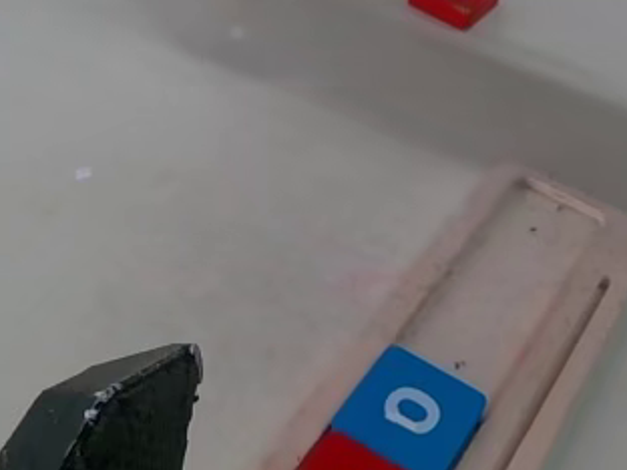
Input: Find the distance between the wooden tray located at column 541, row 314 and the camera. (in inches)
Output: It's 8.7 inches away.
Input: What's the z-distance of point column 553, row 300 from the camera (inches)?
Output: Depth: 8.9 inches.
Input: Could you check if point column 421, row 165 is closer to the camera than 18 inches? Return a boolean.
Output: True
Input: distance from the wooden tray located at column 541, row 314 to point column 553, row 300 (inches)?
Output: 0.3 inches or so.
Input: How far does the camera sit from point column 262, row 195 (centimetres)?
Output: It's roughly 24.6 centimetres from the lens.
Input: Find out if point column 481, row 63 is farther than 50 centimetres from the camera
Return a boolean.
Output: False
